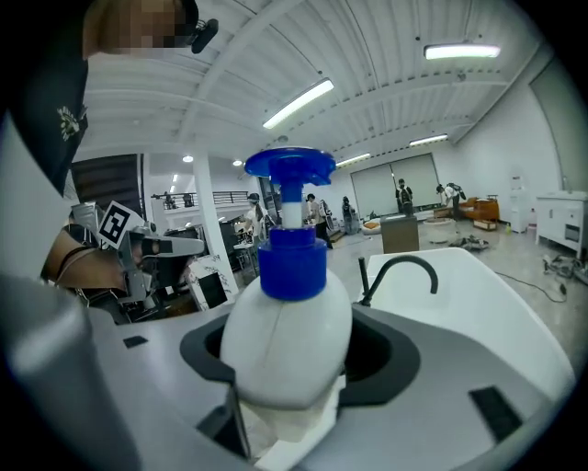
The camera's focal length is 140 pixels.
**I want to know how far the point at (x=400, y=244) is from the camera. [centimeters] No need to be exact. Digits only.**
155

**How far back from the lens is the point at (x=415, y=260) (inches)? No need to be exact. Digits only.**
14

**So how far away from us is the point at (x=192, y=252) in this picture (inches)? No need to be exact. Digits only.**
8

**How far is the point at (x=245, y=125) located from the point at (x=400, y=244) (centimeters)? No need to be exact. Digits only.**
313

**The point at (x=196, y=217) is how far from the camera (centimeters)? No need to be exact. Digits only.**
731

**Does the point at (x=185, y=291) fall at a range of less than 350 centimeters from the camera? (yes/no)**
yes

